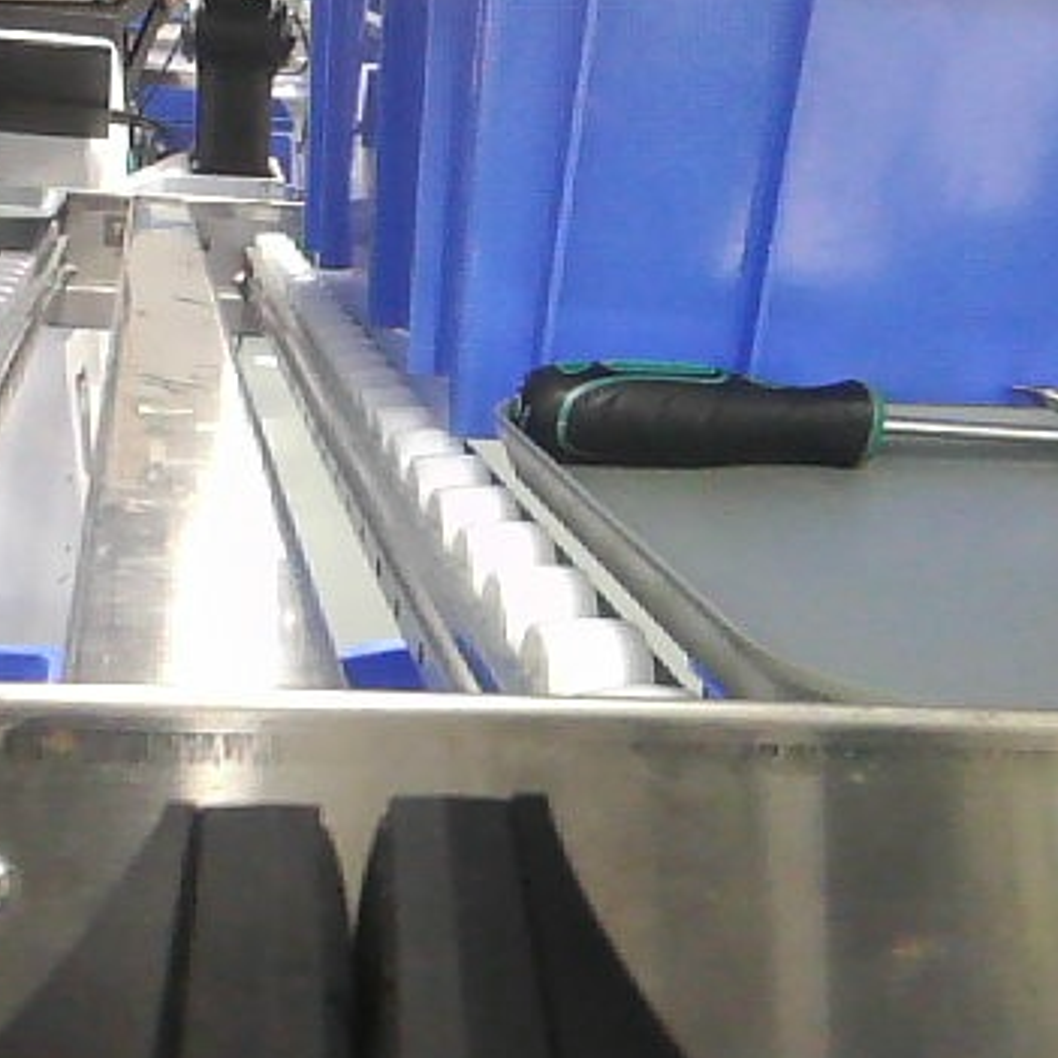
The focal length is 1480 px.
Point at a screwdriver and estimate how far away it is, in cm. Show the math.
Location: (589, 411)
Edges: (833, 384), (833, 465)
Apparent size = 465 - 384 = 81 px
Real size ≈ 2.4 cm
Distance = focal length * real size / apparent size = 1480 * 2.4 / 81 = 43.9 cm
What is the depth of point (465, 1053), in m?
0.079
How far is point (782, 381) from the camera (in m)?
0.461
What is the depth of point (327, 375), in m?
0.598
